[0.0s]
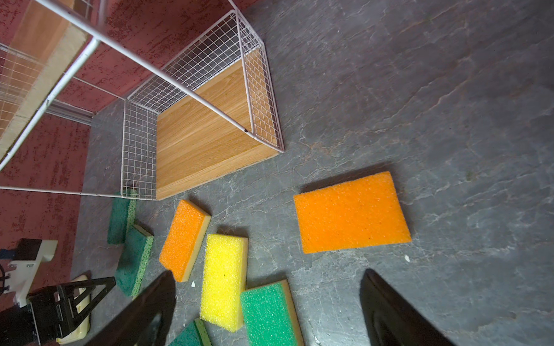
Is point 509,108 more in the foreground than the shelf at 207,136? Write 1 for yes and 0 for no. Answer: 1
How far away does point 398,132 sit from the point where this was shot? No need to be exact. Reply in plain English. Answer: Point 398,132 appears at a camera distance of 10 in.
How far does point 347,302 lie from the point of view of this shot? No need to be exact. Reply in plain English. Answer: From the viewpoint of this photo, point 347,302 is 10 in away.
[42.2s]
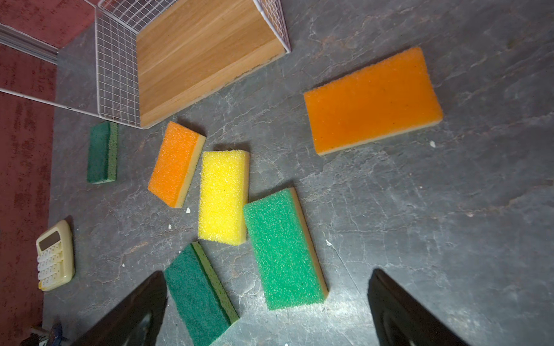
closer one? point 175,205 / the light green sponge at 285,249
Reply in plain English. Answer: For point 175,205 versus the light green sponge at 285,249, closer to the camera is the light green sponge at 285,249.
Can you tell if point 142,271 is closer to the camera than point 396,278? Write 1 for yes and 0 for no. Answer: 0
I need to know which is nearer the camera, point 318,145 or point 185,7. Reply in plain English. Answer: When point 318,145 and point 185,7 are compared by distance to the camera, the closer is point 318,145.
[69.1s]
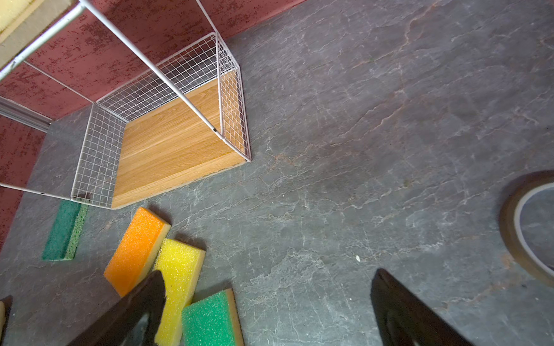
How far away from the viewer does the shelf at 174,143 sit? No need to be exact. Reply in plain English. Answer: The distance between the lens and the shelf at 174,143 is 15 in.
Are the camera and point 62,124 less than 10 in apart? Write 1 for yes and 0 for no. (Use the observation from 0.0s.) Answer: 0
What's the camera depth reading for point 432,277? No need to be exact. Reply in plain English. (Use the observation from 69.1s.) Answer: Looking through the camera, point 432,277 is about 9 in away.
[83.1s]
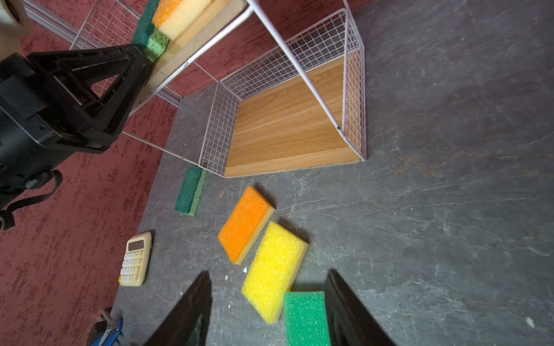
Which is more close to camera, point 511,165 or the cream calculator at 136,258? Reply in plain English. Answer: In this photo, of point 511,165 and the cream calculator at 136,258, the one closer to the camera is point 511,165.
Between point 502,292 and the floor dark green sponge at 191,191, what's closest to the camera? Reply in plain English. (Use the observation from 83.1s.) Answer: Comparing how far point 502,292 and the floor dark green sponge at 191,191 are from the camera, the nearer is point 502,292.
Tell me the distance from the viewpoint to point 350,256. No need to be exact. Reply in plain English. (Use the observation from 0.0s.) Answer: The estimated depth of point 350,256 from the camera is 10 in.
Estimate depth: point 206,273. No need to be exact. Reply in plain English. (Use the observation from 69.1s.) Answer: The picture puts point 206,273 at a depth of 12 in.
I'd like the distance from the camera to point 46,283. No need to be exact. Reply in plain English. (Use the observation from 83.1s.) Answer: Seen from the camera, point 46,283 lies at a depth of 22 in.
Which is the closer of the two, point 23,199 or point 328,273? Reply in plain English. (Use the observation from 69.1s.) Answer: Of the two, point 23,199 and point 328,273, the one nearest the camera is point 328,273.
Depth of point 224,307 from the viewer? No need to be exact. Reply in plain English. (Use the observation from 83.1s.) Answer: The estimated depth of point 224,307 from the camera is 15 in.
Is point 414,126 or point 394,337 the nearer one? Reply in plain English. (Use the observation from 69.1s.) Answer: Weighing point 414,126 against point 394,337 for camera distance, the nearer is point 394,337.
